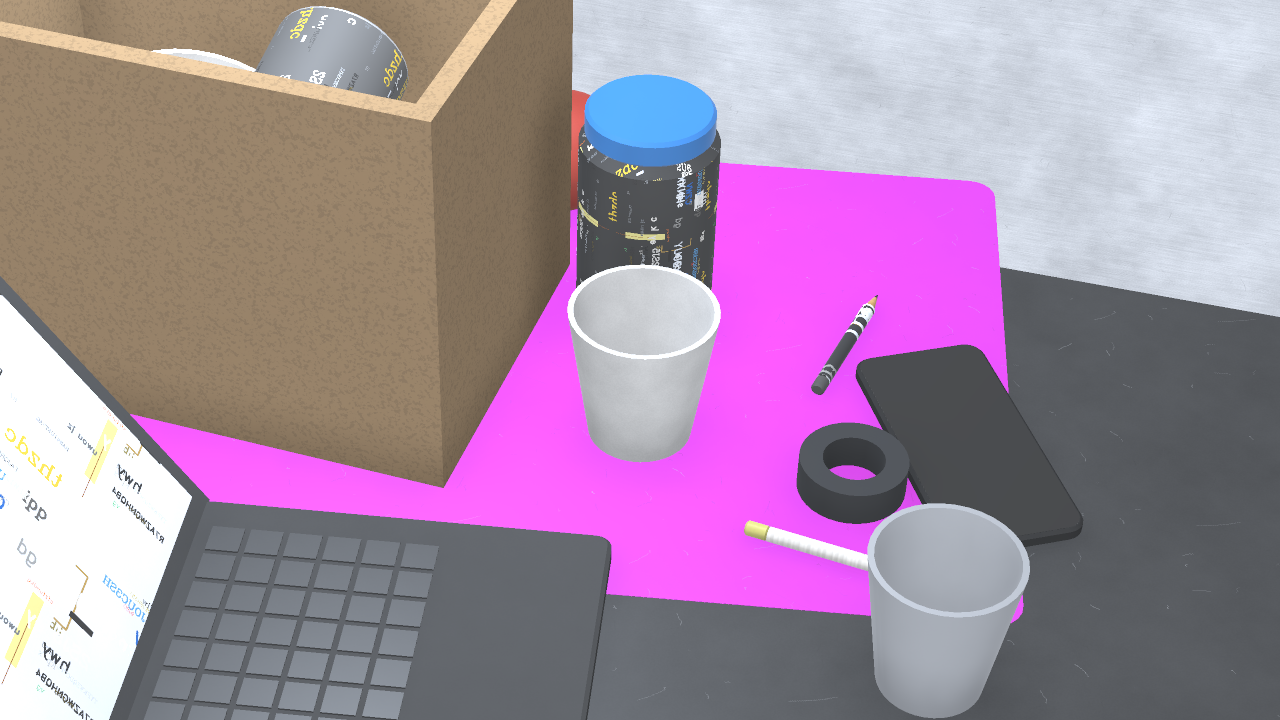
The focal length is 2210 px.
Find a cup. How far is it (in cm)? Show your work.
Position in the image: (948, 578)
Edge pixels: (871, 614), (1017, 605)
Size in the image = √((1017 - 871)² + (614 - 605)²) = 146 px
Actual size ≈ 6.6 cm
Distance from the camera = focal length × actual size / size in the image = 2210 × 6.6 / 146 = 99.9 cm
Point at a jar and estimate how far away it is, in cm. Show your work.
Position in the image: (648, 178)
Edge pixels: (646, 264), (651, 75)
Size in the image = √((651 - 646)² + (264 - 75)²) = 189 px
Actual size ≈ 10.0 cm
Distance from the camera = focal length × actual size / size in the image = 2210 × 10.0 / 189 = 116.9 cm
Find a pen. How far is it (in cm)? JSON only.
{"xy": [844, 347], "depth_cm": 120.3}
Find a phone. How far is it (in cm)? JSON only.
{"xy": [968, 440], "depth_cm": 114.5}
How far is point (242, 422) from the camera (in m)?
1.132
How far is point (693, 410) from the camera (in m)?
1.131
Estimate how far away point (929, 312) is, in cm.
124.2
